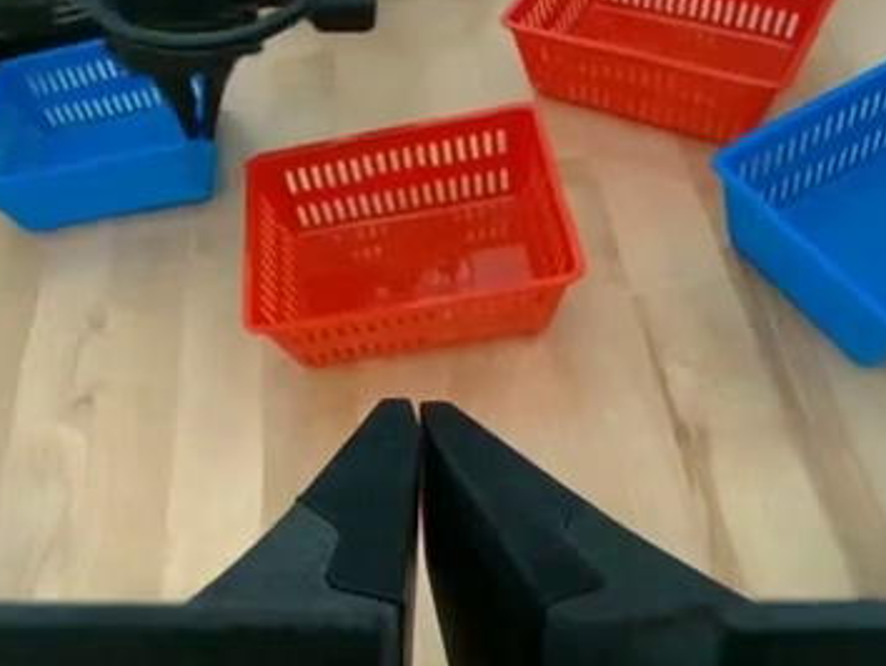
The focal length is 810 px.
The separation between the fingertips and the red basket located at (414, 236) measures 33.7 cm.
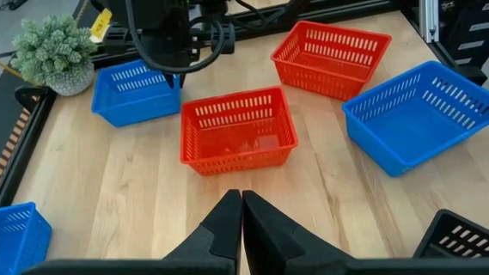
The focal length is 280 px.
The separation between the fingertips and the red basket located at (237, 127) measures 34.2 cm.
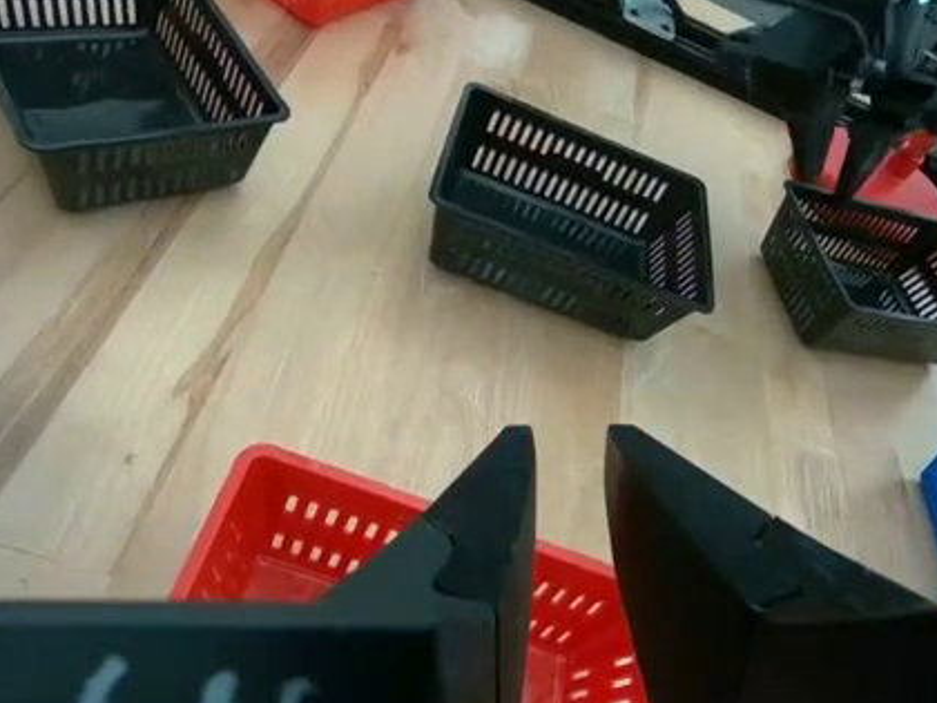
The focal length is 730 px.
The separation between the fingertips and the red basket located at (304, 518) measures 15.6 cm.
